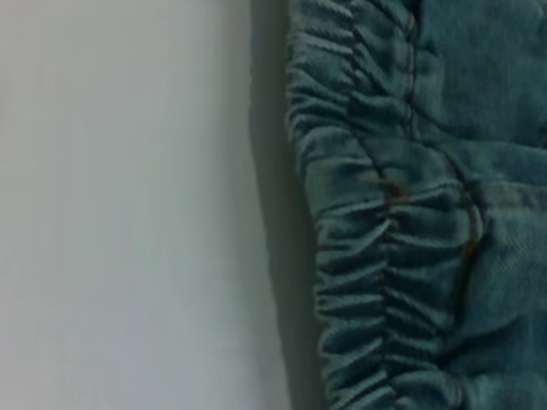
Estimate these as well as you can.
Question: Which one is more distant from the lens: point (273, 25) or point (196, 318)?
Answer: point (273, 25)

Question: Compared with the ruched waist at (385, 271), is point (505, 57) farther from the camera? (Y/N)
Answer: Y

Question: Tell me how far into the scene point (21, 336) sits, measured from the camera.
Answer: 20 cm

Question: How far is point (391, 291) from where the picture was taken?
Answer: 24 cm

